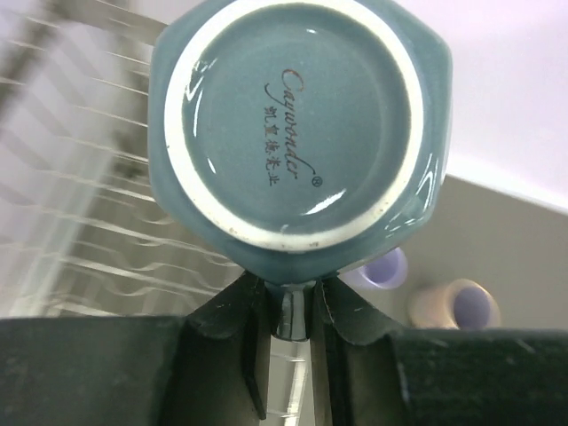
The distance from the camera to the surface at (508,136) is 646 mm.
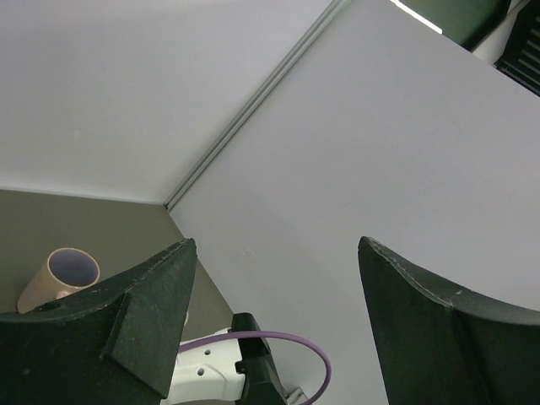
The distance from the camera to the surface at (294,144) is 990 mm.
